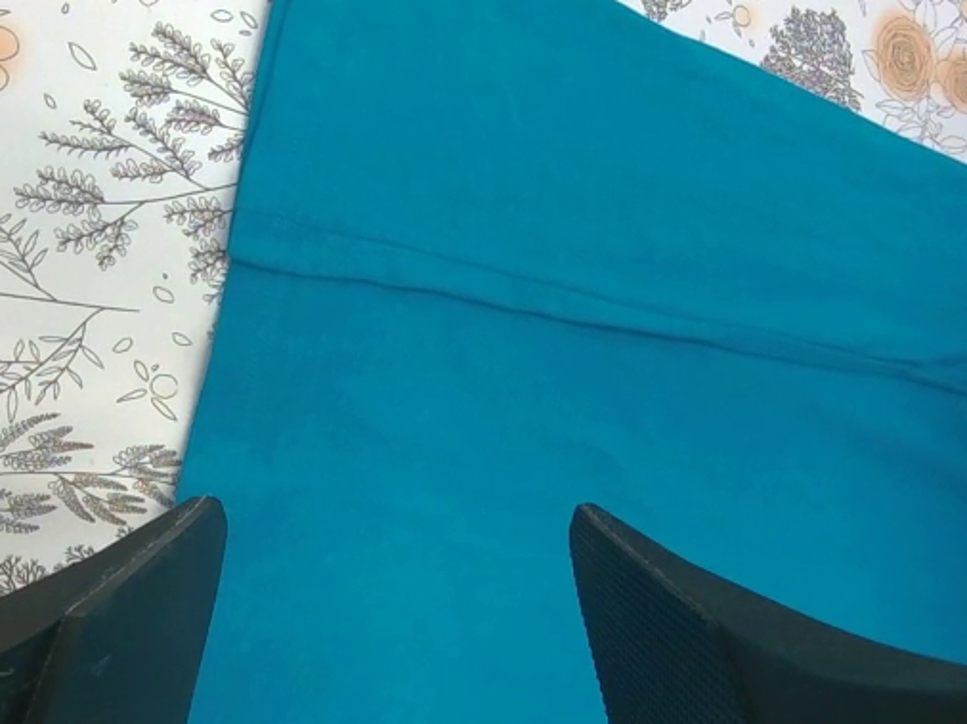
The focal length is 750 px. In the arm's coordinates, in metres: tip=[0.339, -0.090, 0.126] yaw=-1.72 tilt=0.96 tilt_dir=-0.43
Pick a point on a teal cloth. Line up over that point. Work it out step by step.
Teal cloth: pixel (562, 258)
Going straight down, the gripper lands at: (275, 488)
Gap right in the picture ≈ 0.107 m
Gap up in the picture ≈ 0.086 m
Picture right, in the arm's axes = (cos(yaw), sin(yaw)) = (cos(-1.72), sin(-1.72)) = (-0.149, -0.989)
Picture up, in the arm's axes = (-sin(yaw), cos(yaw)) = (0.989, -0.149)
Move = gap right * picture right + gap up * picture up = 0.107 * (-0.149, -0.989) + 0.086 * (0.989, -0.149) = (0.069, -0.119) m
Goal = tip + move = (0.339, -0.090) + (0.069, -0.119) = (0.408, -0.209) m
Distance to move = sqrt(0.069^2 + (-0.119)^2) = 0.138 m
Lined up before moving (within 0.02 m)? 0.138 >= 0.02, so no
